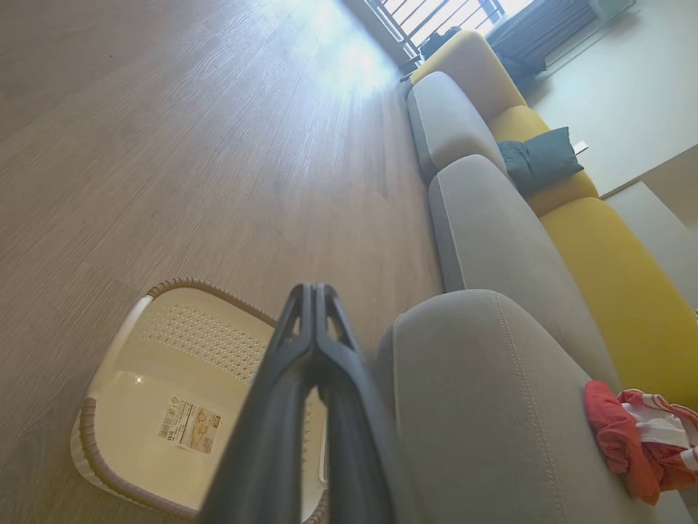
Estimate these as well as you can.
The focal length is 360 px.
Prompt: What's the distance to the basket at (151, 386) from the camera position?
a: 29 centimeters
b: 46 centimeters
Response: b

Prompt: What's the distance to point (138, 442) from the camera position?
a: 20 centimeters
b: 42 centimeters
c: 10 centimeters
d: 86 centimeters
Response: b

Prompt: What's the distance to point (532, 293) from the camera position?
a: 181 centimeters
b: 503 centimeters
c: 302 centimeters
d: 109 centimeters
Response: d

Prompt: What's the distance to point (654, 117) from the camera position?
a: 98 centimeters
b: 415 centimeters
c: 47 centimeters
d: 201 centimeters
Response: d

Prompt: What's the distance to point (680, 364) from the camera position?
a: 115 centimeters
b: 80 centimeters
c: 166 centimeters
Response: a

